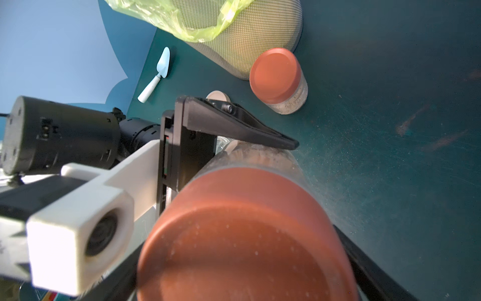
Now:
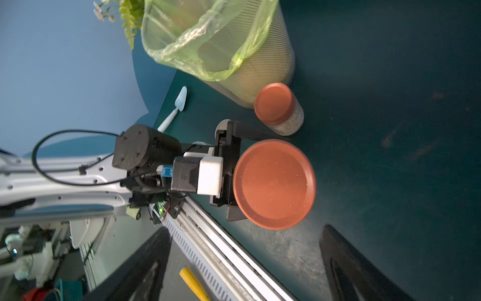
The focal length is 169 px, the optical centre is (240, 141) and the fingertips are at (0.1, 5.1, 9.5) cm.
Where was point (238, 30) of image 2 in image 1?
out of view
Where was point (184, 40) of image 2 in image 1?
out of view
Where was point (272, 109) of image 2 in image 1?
[271, 84]
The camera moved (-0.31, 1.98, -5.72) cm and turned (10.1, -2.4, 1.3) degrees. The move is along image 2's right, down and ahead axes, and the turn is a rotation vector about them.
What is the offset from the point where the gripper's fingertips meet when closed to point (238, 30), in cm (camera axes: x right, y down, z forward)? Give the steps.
In image 1: out of view, so can't triangulate
Depth by eye: about 25.8 cm
Right of the camera: about -0.3 cm
Down from the camera: about -15.7 cm
From the fingertips = (right, down, depth) - fingertips = (-0.3, -15.7, 25.8) - (0.1, 5.1, 9.5) = (-0.4, -20.8, 16.3) cm
Between the fingers? no
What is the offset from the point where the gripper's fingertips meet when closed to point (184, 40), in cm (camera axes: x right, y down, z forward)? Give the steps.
In image 1: out of view, so can't triangulate
Depth by eye: about 23.3 cm
Right of the camera: about -7.8 cm
Down from the camera: about -12.9 cm
From the fingertips = (right, down, depth) - fingertips = (-7.8, -12.9, 23.3) - (0.1, 5.1, 9.5) = (-7.9, -18.0, 13.8) cm
Between the fingers? no
